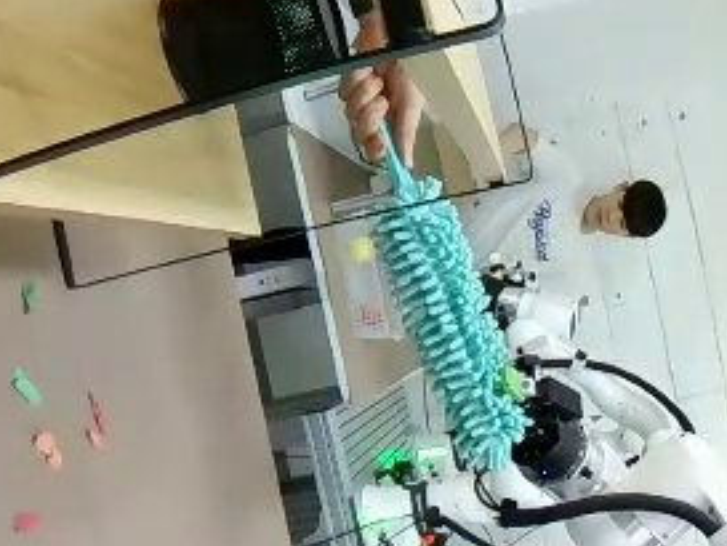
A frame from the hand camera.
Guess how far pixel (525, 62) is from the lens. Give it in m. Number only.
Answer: 3.714
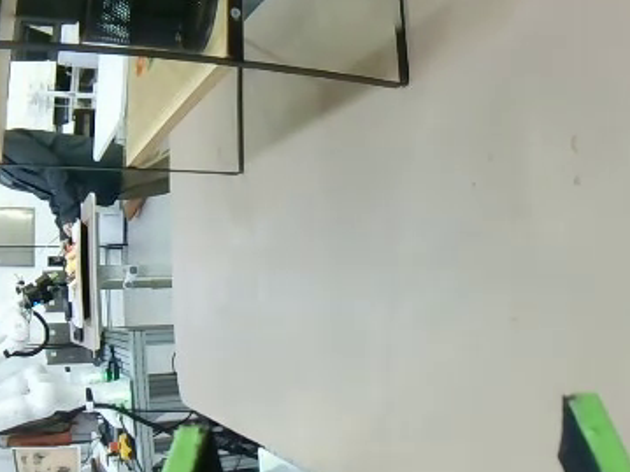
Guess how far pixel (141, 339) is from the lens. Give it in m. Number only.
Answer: 2.492
